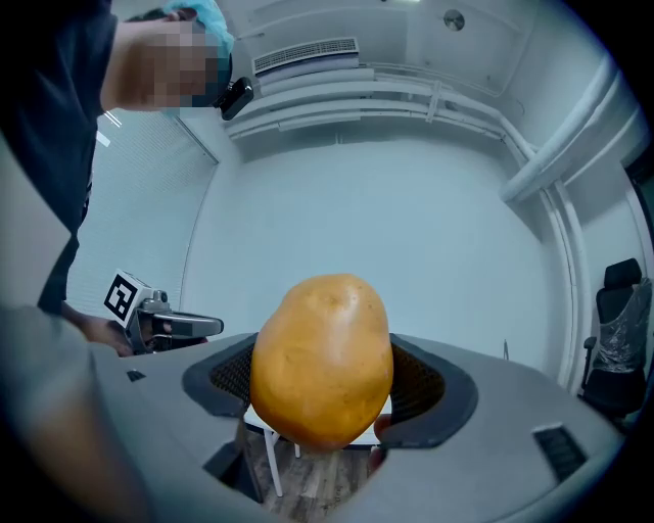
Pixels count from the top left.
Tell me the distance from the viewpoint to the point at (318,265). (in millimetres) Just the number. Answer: 1064
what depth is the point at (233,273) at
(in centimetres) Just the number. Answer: 114.1
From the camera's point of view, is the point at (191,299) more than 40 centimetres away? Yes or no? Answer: Yes.
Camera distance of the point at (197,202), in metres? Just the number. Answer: 1.027
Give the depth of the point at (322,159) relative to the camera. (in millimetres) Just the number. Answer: 1345
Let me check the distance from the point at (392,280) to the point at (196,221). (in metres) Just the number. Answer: 1.568
